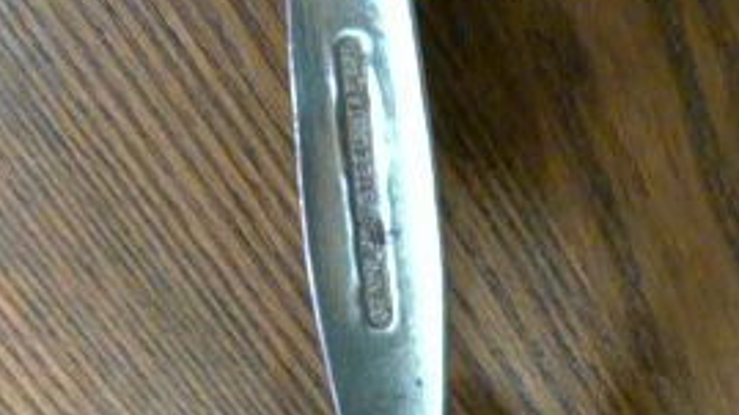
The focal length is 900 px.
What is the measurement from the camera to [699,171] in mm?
79

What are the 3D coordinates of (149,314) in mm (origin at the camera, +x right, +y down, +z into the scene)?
(-21, 11, 88)

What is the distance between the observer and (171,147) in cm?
8.3

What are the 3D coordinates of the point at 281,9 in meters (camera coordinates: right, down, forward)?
(-0.007, -0.017, 0.079)

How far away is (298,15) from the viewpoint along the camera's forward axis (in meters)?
0.077

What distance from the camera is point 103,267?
8.7 cm

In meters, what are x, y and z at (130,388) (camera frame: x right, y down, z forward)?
(-0.024, 0.018, 0.090)

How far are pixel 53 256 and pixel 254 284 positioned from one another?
1.9 cm

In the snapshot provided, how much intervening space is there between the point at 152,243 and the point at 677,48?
51 mm

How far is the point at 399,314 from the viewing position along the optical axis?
0.268ft

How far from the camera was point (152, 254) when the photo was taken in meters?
0.086

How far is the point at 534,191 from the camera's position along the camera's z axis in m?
0.081

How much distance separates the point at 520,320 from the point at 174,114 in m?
0.037

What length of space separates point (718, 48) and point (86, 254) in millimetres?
60

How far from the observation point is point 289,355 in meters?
0.087

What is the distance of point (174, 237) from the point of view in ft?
0.281

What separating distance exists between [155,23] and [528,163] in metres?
0.035
